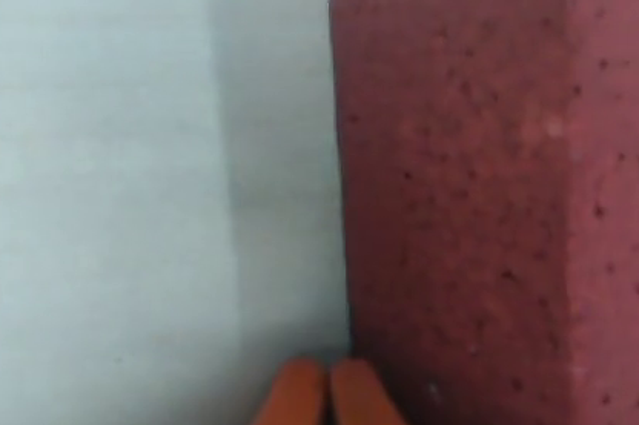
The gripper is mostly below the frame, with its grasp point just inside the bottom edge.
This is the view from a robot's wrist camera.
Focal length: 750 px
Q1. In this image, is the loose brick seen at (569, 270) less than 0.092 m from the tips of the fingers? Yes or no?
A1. yes

